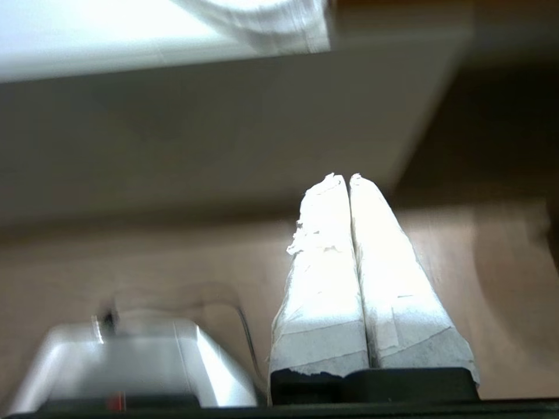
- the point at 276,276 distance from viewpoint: 37.4 in.
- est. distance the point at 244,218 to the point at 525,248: 29.1 in.
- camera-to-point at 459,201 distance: 38.2 in.
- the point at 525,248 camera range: 36.0 in.
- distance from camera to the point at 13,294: 39.2 in.
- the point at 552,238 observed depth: 36.1 in.
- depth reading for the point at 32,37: 16.1 in.
